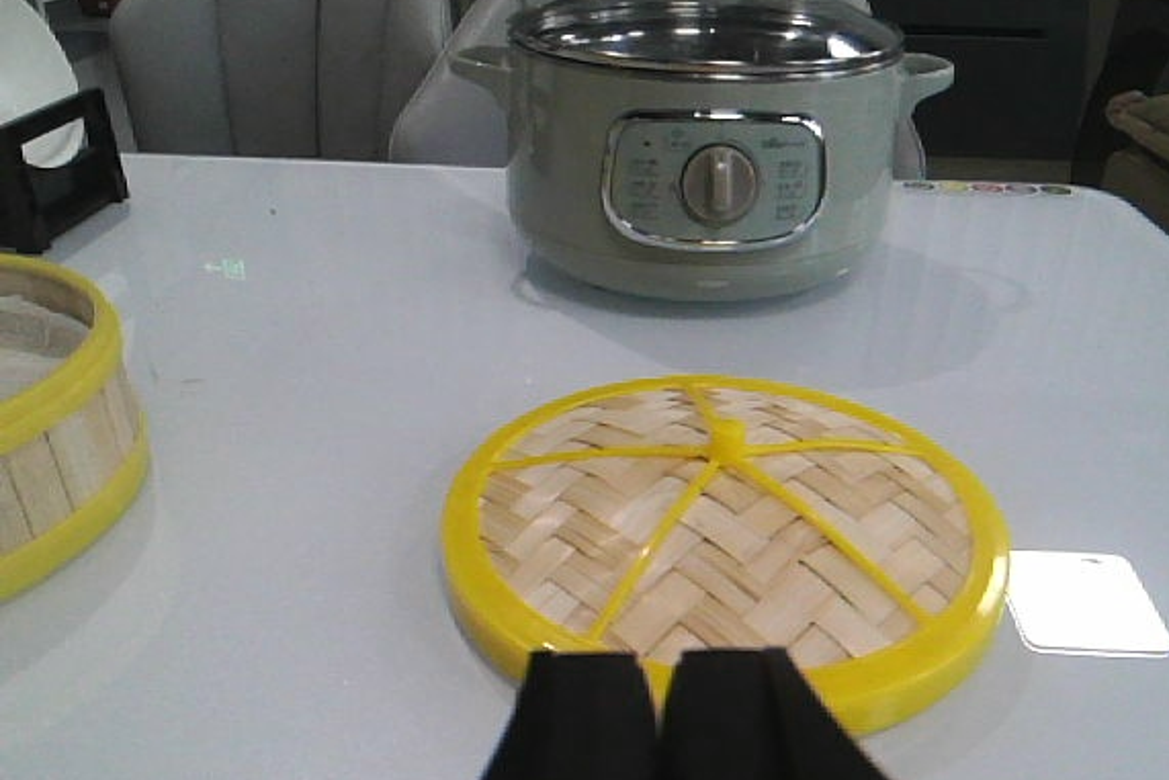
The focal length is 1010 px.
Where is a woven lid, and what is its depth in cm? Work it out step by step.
Pixel: (652, 518)
Endpoints: (450, 498), (1001, 587)
Apparent size = sqrt((1001 - 450)^2 + (587 - 498)^2) = 558 px
Real size: about 20.9 cm
Distance from the camera = focal length * real size / apparent size = 1010 * 20.9 / 558 = 37.8 cm
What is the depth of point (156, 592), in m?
0.37
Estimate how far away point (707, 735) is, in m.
0.10
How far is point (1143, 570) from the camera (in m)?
0.41
